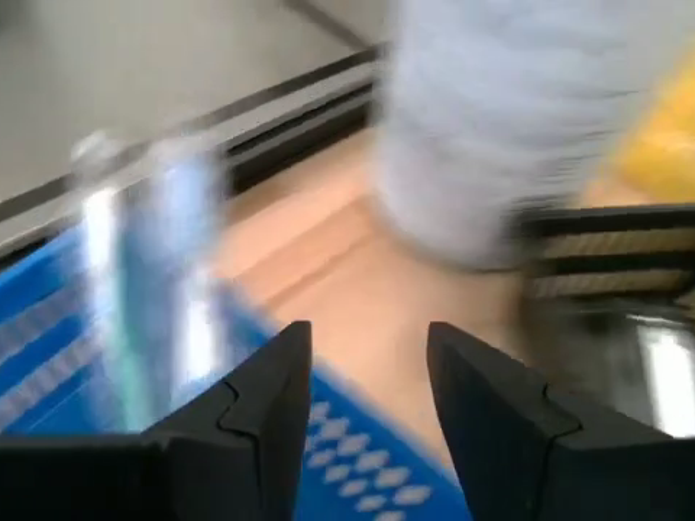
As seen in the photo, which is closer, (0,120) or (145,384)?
(145,384)

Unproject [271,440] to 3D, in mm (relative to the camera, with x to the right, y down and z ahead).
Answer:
(-11, 26, 68)

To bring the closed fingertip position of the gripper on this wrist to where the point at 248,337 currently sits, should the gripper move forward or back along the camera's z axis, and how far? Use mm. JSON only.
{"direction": "forward", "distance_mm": 29}

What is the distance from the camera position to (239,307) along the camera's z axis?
0.140 m

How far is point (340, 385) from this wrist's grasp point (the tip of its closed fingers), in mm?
22

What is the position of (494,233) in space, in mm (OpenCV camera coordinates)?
(62, -11, 202)

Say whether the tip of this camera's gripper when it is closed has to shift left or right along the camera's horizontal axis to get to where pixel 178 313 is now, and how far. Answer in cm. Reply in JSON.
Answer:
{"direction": "left", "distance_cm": 5.8}

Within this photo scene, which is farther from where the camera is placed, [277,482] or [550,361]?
[550,361]

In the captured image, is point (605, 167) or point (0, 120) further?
point (0, 120)

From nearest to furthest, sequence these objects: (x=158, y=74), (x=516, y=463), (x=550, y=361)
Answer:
(x=516, y=463) → (x=550, y=361) → (x=158, y=74)

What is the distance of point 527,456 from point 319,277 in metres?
0.161

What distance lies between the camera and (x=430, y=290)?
220 millimetres

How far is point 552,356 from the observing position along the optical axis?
0.166 m

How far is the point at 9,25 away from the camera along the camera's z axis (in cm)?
179.2

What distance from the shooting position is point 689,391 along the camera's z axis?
0.188m

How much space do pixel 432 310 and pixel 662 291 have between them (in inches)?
4.29

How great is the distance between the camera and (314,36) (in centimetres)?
194.1

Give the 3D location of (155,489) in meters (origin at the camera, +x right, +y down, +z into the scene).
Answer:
(-0.015, 0.018, 0.035)

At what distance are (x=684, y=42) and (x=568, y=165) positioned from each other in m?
0.048

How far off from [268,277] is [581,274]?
0.453ft

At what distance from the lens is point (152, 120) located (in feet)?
5.046

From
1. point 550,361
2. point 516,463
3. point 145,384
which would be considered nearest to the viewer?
point 516,463

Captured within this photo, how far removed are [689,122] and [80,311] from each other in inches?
14.54

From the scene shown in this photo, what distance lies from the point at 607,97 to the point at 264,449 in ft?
0.494

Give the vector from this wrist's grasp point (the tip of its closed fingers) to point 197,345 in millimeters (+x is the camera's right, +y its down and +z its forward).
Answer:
(-51, 5, 29)

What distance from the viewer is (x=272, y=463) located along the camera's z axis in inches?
2.71

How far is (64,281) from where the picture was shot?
15.2 centimetres
